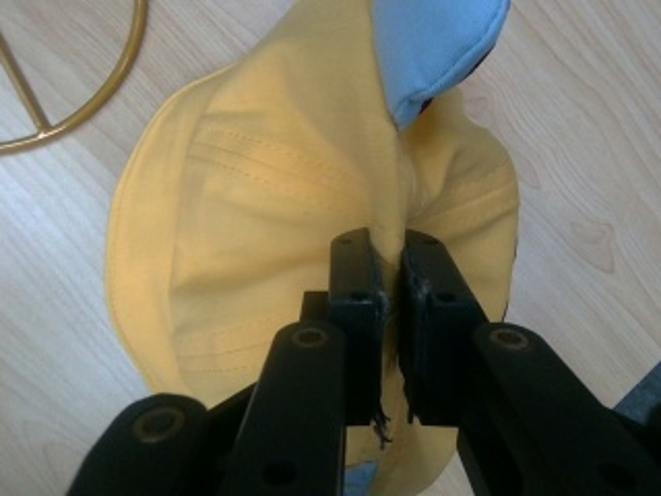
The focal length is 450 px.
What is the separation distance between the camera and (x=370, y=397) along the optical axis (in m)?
0.081

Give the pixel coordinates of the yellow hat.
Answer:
(255, 197)

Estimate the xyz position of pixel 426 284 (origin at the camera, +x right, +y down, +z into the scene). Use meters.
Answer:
(0.018, 0.007, 0.083)

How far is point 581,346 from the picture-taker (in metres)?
0.257

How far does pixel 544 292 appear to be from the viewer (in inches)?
9.96

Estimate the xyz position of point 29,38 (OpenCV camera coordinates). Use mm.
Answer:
(-146, -102, 219)

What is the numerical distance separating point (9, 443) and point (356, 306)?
234 mm

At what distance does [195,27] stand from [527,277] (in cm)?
22.3

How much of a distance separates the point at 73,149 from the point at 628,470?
24.7 cm

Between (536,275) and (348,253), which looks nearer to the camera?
(348,253)

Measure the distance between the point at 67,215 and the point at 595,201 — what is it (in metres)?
0.285

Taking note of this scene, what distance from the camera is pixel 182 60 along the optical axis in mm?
227

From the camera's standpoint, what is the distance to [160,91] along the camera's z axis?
0.743ft

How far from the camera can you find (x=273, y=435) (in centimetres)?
5.4

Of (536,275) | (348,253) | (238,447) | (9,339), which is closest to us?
(238,447)

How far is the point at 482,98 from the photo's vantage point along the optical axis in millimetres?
246

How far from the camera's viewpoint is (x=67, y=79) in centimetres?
22.1

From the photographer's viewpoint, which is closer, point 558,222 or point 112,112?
point 112,112
